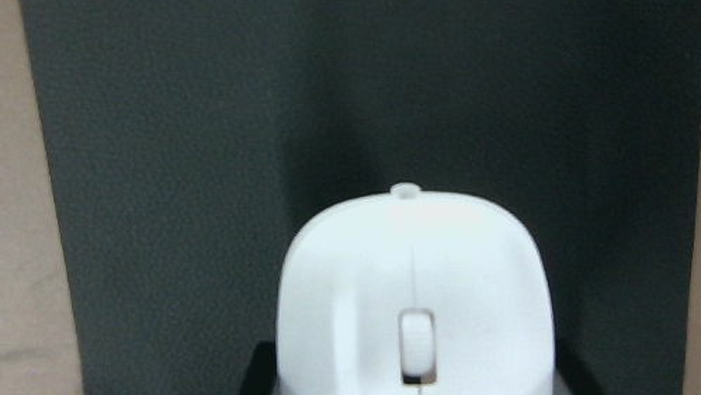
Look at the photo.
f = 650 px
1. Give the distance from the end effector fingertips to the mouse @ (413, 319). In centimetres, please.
3.8
